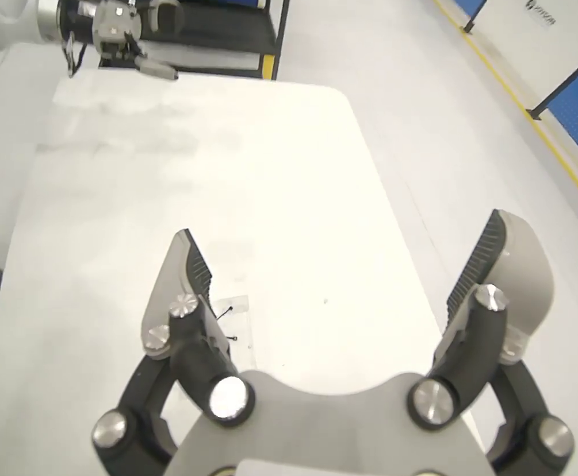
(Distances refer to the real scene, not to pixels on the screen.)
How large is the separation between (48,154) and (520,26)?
377.0 cm

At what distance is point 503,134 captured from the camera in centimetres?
199.0

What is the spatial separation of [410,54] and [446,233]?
194.3 cm

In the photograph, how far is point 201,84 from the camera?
593 mm

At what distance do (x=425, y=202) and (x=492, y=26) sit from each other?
2724 mm

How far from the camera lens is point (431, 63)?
7.564 ft

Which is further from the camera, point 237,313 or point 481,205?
point 481,205

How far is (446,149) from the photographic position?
178.8cm

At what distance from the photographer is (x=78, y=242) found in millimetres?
403

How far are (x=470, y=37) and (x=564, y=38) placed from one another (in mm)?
1121

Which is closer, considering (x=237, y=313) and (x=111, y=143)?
(x=237, y=313)

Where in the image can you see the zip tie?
(230, 309)

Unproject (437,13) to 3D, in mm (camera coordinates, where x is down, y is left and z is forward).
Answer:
(-2837, -1867, 2935)

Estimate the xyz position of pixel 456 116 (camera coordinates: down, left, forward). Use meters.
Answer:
(-0.982, -1.367, 1.989)

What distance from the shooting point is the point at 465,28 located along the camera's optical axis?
2.760 metres

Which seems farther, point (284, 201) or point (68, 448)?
point (284, 201)

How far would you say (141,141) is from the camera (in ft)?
1.631

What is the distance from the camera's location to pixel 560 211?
5.551ft
